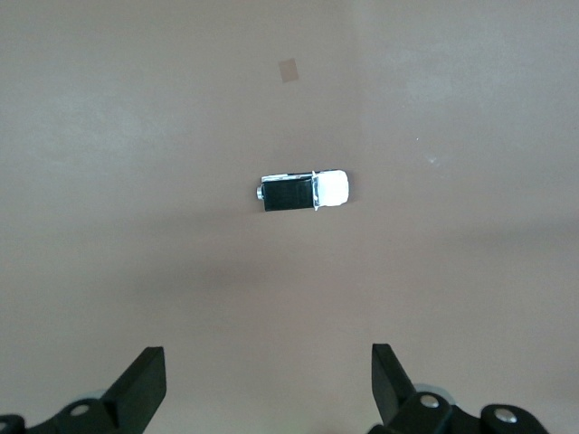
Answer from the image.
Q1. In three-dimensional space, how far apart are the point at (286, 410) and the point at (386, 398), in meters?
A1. Approx. 0.577 metres

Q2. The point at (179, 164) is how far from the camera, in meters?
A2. Approx. 0.542 metres

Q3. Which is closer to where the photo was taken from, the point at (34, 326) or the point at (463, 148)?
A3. The point at (463, 148)

